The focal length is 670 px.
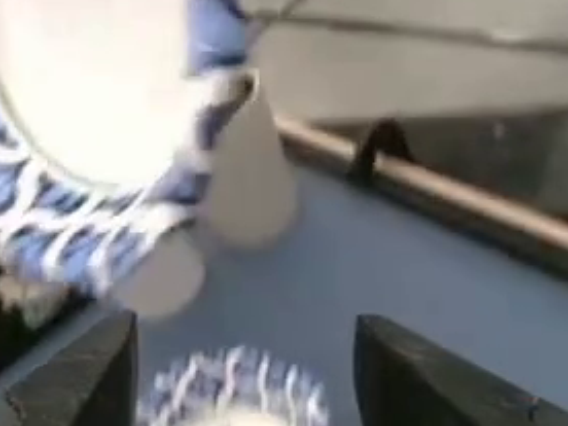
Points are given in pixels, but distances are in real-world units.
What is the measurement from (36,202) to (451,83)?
2357 millimetres

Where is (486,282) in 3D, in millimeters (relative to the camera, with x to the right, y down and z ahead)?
(148, 53, 524)

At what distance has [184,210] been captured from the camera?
18.2 cm

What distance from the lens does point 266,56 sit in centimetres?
336.6

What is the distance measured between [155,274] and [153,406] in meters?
0.150

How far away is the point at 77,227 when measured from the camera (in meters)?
0.225

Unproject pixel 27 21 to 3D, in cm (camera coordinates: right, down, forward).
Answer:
(-9.8, -7.3, 24.5)

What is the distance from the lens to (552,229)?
52.7cm

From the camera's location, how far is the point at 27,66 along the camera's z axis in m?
0.249

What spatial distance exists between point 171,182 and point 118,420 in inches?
3.87

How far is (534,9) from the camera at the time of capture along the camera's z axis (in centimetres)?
265.8

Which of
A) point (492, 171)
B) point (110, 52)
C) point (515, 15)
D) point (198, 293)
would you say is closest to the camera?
point (110, 52)

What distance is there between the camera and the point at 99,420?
0.076 meters

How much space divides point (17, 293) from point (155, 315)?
0.561 ft

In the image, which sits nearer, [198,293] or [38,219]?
[38,219]

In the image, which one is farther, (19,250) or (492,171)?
(492,171)

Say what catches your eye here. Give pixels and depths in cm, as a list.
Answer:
- raised bowl (60, 50): 24.0 cm

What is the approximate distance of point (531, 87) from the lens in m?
2.263
